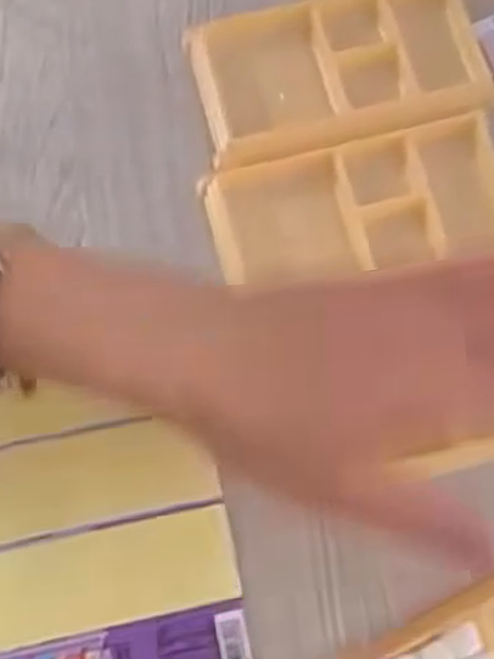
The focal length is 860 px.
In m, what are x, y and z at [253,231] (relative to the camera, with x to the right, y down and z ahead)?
(0.003, -0.046, 0.402)

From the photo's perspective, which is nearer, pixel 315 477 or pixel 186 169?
pixel 315 477

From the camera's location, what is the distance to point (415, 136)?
0.40 metres

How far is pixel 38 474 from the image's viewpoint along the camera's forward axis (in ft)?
1.15

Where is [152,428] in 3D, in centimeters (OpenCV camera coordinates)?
(-3.9, 4.1, 35.5)

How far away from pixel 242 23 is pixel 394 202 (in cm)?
11.8

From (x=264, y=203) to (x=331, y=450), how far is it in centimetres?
16.3

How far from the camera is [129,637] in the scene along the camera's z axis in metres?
0.33

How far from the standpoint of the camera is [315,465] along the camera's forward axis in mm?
270

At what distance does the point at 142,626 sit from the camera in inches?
13.02

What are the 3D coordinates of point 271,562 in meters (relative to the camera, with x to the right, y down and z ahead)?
(0.011, 0.102, 0.374)

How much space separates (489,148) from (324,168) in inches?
3.09

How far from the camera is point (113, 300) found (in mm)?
272

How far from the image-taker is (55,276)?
278mm

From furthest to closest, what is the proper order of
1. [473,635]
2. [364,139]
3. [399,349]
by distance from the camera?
[364,139] → [473,635] → [399,349]

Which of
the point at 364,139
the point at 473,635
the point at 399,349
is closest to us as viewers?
the point at 399,349

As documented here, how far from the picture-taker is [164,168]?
1.339 ft

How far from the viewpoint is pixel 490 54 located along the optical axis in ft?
1.40

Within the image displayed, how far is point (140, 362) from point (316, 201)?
157 millimetres

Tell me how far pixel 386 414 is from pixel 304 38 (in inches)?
8.85

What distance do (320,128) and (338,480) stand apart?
0.620 feet

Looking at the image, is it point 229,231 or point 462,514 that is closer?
point 462,514

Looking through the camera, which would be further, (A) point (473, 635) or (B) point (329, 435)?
(A) point (473, 635)
